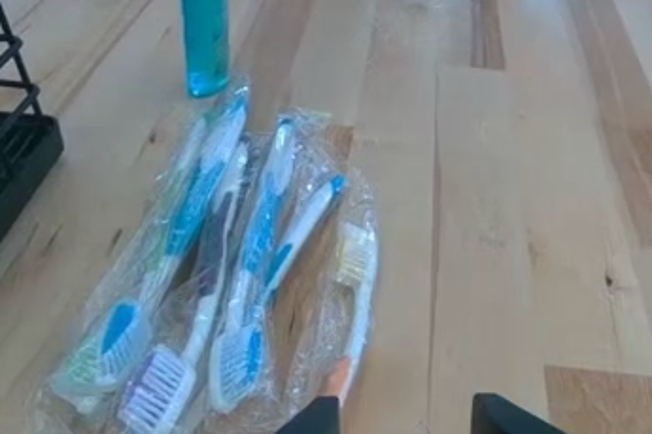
Splitting the image down the middle and listing items per half, on which half's list, left or right, does the small blue bottle at x=206, y=17 not appear?
Answer:
Right
If the small blue bottle at x=206, y=17 switched sides relative to the gripper, would it end up on the camera's right?
Answer:
Yes
